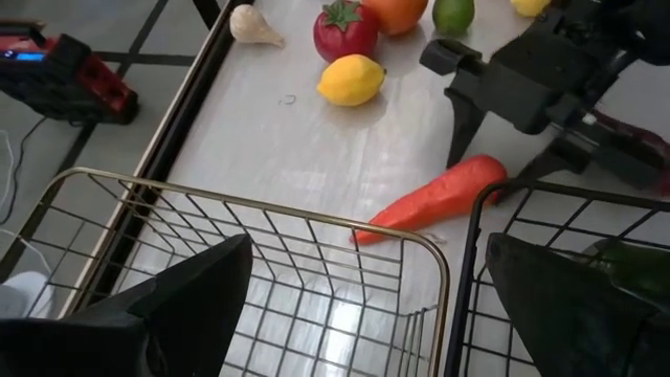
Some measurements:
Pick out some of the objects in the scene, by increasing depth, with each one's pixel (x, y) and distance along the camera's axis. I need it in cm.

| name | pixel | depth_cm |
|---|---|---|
| green vegetable | [642, 272] | 24.0 |
| black wire basket | [484, 341] | 26.6 |
| gold wire basket | [329, 295] | 30.1 |
| yellow lemon | [351, 81] | 34.6 |
| red tomato | [344, 27] | 35.3 |
| white garlic bulb | [247, 24] | 41.8 |
| red black power station | [59, 78] | 136.3 |

